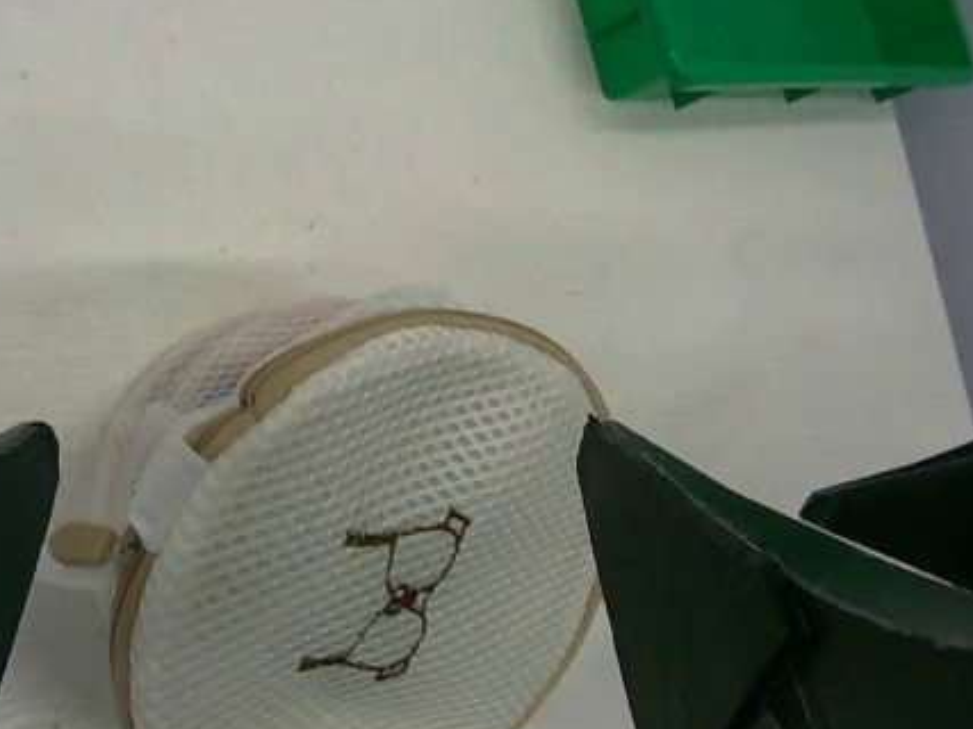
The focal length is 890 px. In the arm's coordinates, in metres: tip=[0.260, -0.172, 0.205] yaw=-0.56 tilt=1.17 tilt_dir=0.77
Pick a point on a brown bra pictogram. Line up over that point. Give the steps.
Brown bra pictogram: at (402, 598)
Where the gripper would land: (210, 457)
Gap right in the image ≈ 0.066 m
Gap up in the image ≈ -0.033 m
Image right, in the arm's axes = (cos(yaw), sin(yaw)) = (cos(-0.56), sin(-0.56)) = (0.847, -0.531)
Image up, in the arm's axes = (-sin(yaw), cos(yaw)) = (0.531, 0.847)
Move = gap right · image right + gap up · image up = 0.066 · (0.847, -0.531) + (-0.033) · (0.531, 0.847) = (0.038, -0.063) m
New position = tip + move = (0.260, -0.172) + (0.038, -0.063) = (0.298, -0.235) m
Length of the move = √(0.038² + (-0.063)²) = 0.074 m
Lined up before moving (within 0.02 m)? 0.074 ≥ 0.02, so no
